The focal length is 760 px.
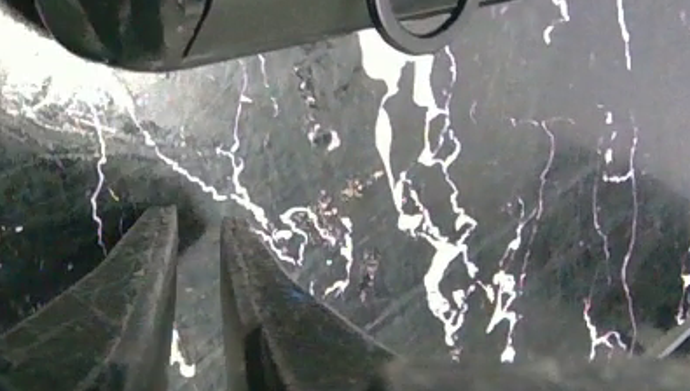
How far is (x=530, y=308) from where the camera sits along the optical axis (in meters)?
0.25

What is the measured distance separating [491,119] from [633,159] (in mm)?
78

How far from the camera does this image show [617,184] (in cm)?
26.1

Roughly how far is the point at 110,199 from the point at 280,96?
0.137ft

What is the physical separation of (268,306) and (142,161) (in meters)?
0.06

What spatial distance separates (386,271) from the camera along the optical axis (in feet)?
0.66

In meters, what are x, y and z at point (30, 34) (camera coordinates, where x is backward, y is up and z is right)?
(-0.117, 0.027, -0.052)

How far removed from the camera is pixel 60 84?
12.4 cm

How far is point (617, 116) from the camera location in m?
0.25

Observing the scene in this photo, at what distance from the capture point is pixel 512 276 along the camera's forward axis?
0.786ft

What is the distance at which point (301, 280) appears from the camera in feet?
0.59

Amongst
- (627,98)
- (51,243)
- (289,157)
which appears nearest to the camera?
(51,243)

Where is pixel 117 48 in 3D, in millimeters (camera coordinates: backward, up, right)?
(-111, 23, -35)

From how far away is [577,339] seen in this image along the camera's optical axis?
0.28m

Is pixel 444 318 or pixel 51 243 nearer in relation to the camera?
pixel 51 243

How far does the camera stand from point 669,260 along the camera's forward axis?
30.6 cm

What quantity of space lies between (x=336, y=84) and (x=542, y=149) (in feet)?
0.27

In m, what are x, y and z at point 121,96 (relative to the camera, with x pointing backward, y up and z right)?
(-0.133, 0.018, -0.041)

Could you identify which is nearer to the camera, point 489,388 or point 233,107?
point 489,388

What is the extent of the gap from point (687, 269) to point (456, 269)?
14.1 centimetres

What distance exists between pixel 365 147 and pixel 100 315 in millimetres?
100

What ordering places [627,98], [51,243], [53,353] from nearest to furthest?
[53,353]
[51,243]
[627,98]

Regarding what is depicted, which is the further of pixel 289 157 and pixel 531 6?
pixel 531 6
